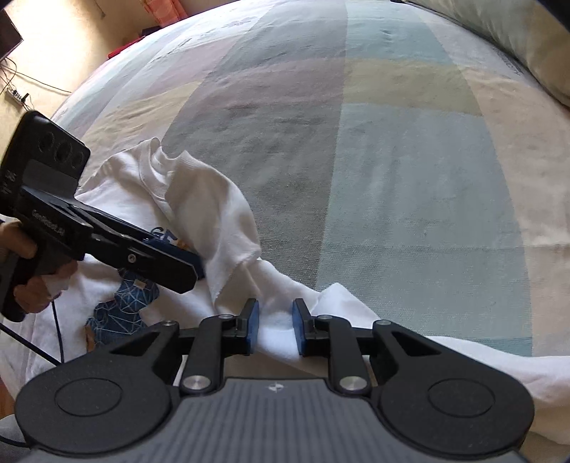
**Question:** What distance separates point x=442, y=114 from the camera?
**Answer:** About 22.1 cm from the camera.

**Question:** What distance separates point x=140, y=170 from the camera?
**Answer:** About 29.6 cm from the camera.

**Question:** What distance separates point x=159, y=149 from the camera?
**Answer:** About 30.7 cm from the camera.

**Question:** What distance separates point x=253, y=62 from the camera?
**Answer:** About 36.8 cm from the camera.

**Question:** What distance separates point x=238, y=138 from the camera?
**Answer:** About 27.1 cm from the camera.

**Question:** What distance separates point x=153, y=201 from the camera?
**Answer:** About 26.7 cm from the camera.

